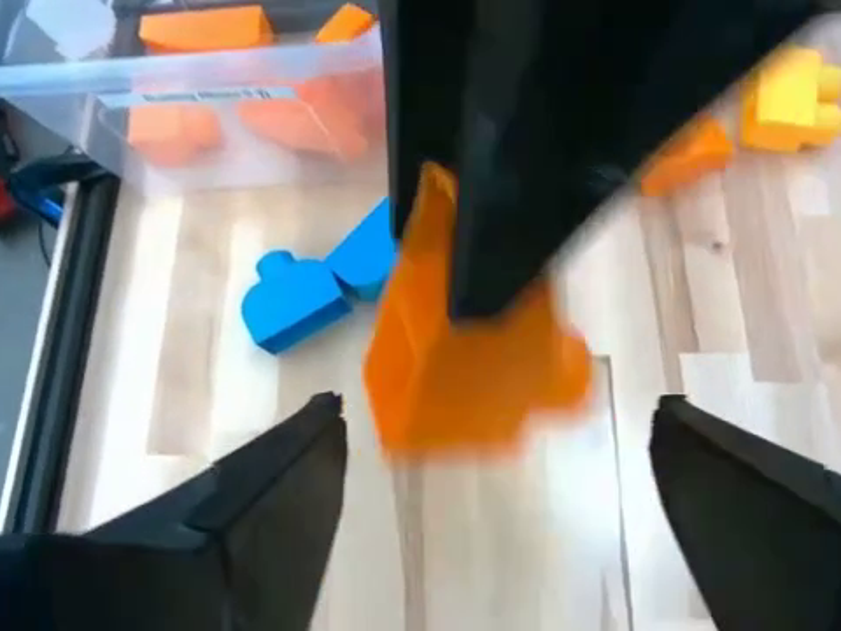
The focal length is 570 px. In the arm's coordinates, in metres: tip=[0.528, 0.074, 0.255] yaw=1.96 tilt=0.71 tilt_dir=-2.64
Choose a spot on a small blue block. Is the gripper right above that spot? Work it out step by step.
Small blue block: at (295, 304)
Spot straight below the gripper: (502, 421)
Offset right in the image ≈ -0.131 m
Offset up in the image ≈ 0.116 m
Image right, in the arm's axes = (cos(yaw), sin(yaw)) = (cos(1.96), sin(1.96)) = (-0.379, 0.925)
Image up, in the arm's axes = (-sin(yaw), cos(yaw)) = (-0.925, -0.379)
Move = offset right · image right + offset up · image up = -0.131 · (-0.379, 0.925) + 0.116 · (-0.925, -0.379) = (-0.058, -0.165) m
Target = tip + move = (0.528, 0.074) + (-0.058, -0.165) = (0.470, -0.091) m
Distance to move = √((-0.058)² + (-0.165)²) = 0.175 m
Lined up (within 0.02 m)? 0.175 ≥ 0.02, so no
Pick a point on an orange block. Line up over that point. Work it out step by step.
Orange block: at (458, 377)
Spot straight below the gripper: (502, 421)
Offset right in the image ≈ -0.008 m
Offset up in the image ≈ 0.007 m
Image right, in the arm's axes = (cos(yaw), sin(yaw)) = (cos(1.96), sin(1.96)) = (-0.379, 0.925)
Image up, in the arm's axes = (-sin(yaw), cos(yaw)) = (-0.925, -0.379)
Move = offset right · image right + offset up · image up = -0.008 · (-0.379, 0.925) + 0.007 · (-0.925, -0.379) = (-0.003, -0.010) m
Target = tip + move = (0.528, 0.074) + (-0.003, -0.010) = (0.525, 0.064) m
Distance to move = √((-0.003)² + (-0.010)²) = 0.010 m
Lined up to begin with (within 0.02 m)? 0.010 < 0.02, so yes
